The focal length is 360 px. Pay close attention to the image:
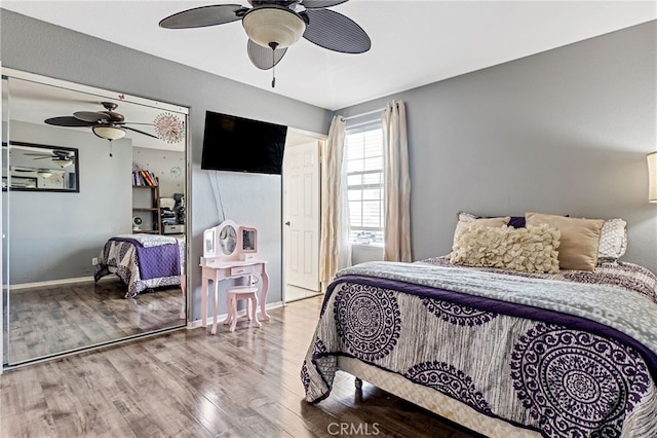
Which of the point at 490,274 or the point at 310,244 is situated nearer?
the point at 490,274

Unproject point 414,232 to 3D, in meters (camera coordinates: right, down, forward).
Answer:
(0.95, 0.15, 3.95)

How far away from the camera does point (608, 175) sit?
278 centimetres

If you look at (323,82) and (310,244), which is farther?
(310,244)

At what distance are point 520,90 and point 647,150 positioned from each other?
1074 mm

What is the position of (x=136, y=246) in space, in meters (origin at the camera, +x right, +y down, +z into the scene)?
(-1.70, 0.24, 3.14)

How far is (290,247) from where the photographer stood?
539cm

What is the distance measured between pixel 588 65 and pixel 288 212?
12.5 ft

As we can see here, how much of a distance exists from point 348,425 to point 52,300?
2.47 m

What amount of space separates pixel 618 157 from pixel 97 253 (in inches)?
166

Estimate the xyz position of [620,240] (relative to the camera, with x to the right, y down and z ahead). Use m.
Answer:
(2.13, 0.15, 2.60)

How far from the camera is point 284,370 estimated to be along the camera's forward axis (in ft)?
8.18

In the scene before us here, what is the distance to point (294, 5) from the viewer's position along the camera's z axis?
177 centimetres

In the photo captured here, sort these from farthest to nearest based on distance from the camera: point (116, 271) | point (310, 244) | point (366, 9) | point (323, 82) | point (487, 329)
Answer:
point (310, 244)
point (323, 82)
point (116, 271)
point (366, 9)
point (487, 329)

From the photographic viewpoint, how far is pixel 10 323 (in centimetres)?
253

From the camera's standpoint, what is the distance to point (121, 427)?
1.81 metres

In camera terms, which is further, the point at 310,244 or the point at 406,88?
the point at 310,244

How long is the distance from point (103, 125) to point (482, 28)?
3.08 metres

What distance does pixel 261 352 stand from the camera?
2.82 metres

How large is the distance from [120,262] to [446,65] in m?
3.45

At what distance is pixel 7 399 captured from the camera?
6.81ft

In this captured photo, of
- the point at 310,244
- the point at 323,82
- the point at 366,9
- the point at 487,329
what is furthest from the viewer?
the point at 310,244

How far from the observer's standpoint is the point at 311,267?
5.01 metres
